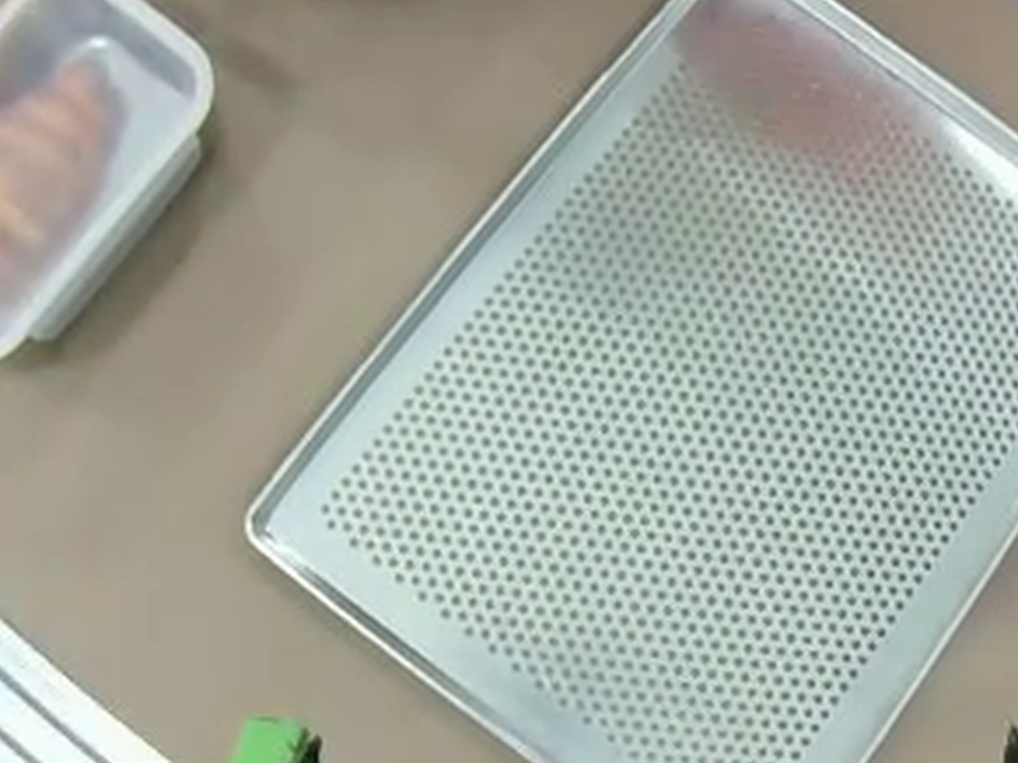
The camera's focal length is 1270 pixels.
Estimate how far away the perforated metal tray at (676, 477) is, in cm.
65.6
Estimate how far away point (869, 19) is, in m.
0.669
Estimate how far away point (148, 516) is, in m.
0.584
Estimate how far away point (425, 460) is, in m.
0.601
